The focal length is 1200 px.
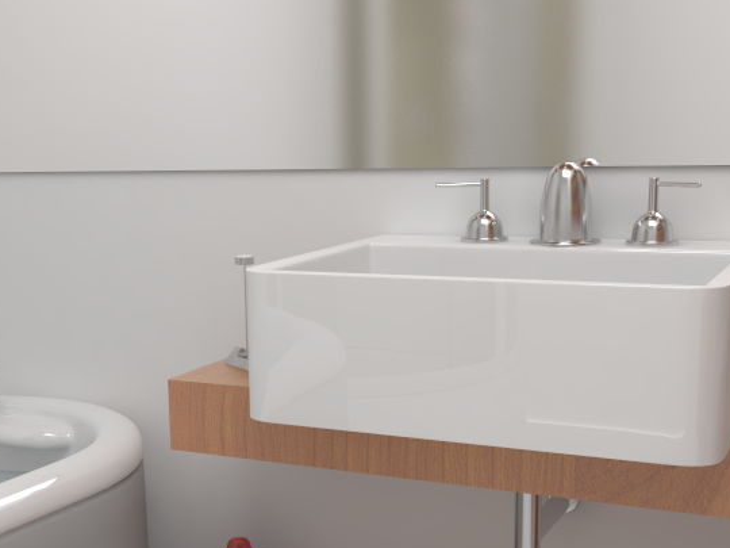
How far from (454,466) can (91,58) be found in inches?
45.4

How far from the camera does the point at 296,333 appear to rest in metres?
1.67

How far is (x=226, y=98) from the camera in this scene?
7.49 ft

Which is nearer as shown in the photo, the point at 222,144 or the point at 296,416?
the point at 296,416

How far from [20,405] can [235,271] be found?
561mm

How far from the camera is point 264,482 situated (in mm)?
2364

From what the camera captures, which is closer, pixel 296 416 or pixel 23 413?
pixel 296 416

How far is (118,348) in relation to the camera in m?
2.47

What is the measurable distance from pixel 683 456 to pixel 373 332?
423mm

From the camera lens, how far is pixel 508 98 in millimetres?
2071

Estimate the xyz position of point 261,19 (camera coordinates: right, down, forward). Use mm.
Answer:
(-192, -466, 2235)

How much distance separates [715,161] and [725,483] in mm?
548

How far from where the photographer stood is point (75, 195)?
2461mm

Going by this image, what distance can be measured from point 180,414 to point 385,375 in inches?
20.0

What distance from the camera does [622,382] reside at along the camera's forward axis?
1.50 metres

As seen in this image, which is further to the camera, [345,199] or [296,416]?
[345,199]

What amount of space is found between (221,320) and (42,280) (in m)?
0.45

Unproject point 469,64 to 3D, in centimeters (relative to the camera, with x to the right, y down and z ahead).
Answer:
(17, -35, 209)

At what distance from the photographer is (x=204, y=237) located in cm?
235

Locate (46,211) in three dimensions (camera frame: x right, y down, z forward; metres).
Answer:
(-0.67, -0.13, 2.50)

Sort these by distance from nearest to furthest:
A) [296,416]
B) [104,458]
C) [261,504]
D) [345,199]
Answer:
1. [296,416]
2. [104,458]
3. [345,199]
4. [261,504]

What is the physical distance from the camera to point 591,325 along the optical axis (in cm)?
151

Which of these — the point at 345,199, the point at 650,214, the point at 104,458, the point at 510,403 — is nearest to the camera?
the point at 510,403
